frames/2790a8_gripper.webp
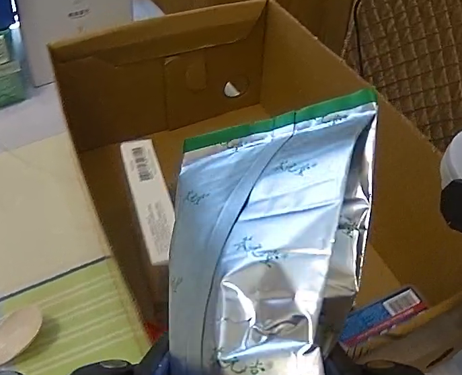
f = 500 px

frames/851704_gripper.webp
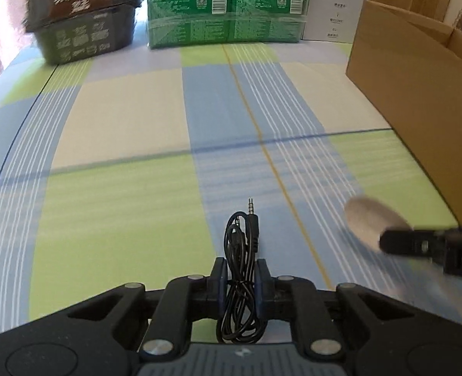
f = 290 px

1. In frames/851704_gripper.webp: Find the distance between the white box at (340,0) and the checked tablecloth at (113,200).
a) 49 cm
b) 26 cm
a
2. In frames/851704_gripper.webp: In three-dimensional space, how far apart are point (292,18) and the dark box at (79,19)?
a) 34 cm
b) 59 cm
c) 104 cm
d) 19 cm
a
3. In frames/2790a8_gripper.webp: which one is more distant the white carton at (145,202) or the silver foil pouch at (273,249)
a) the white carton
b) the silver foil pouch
a
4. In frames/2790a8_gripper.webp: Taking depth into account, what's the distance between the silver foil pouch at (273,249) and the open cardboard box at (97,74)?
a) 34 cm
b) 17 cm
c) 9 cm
a
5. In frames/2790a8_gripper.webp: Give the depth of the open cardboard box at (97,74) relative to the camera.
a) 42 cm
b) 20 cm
a
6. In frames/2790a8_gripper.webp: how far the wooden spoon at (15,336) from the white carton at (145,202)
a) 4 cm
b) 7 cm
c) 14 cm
c
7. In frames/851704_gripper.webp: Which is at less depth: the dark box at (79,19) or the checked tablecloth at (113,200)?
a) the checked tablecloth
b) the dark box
a
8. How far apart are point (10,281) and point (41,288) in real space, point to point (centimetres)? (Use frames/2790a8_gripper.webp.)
3 cm.
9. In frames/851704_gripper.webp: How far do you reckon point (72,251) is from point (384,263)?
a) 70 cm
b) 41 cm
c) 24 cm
c
